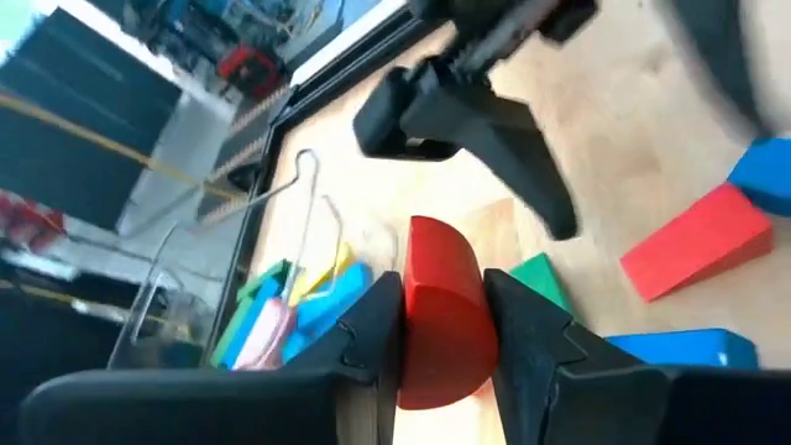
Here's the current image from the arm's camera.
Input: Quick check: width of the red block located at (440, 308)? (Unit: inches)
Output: 0.7 inches.
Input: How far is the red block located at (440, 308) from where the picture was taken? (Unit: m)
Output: 0.084 metres.
